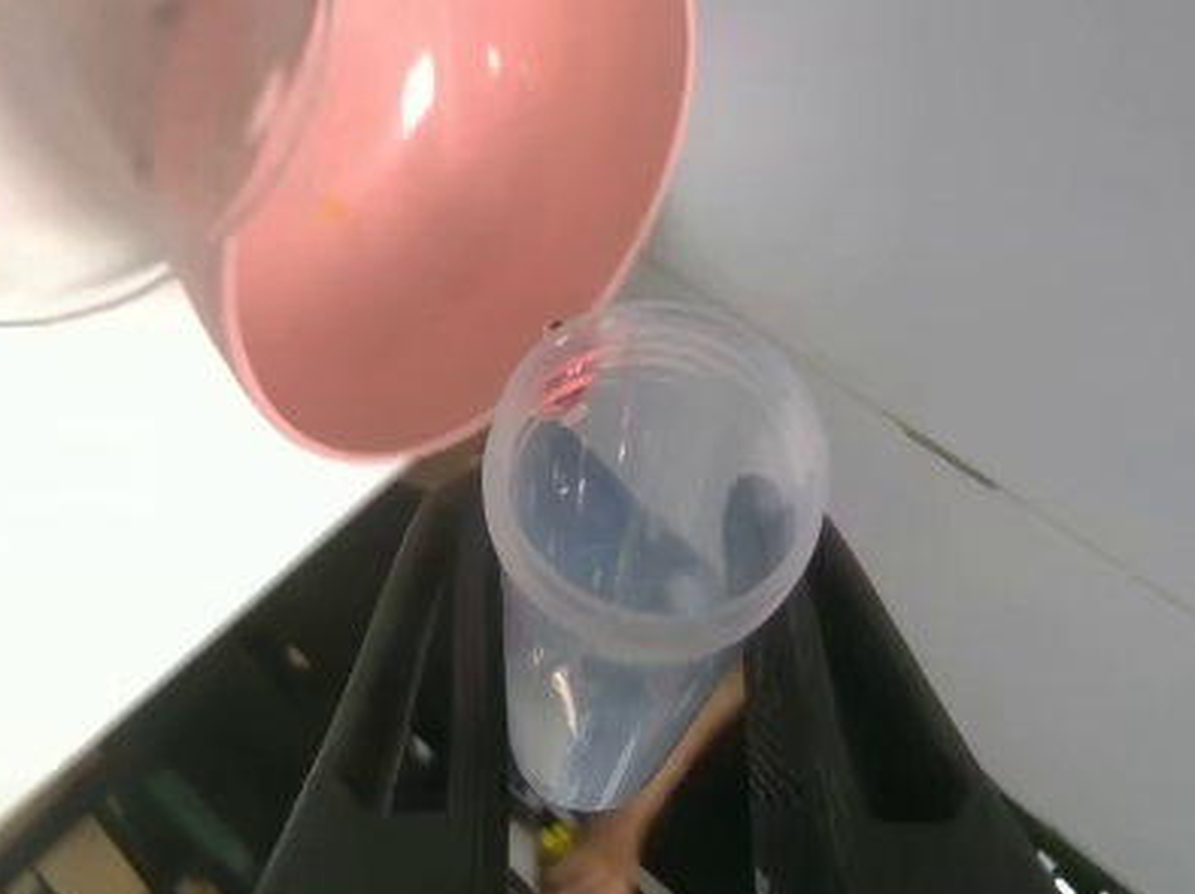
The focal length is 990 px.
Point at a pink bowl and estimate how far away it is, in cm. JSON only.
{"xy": [444, 231], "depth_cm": 30.0}
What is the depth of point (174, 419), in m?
0.306
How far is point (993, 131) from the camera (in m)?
0.284
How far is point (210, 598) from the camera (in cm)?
37.5
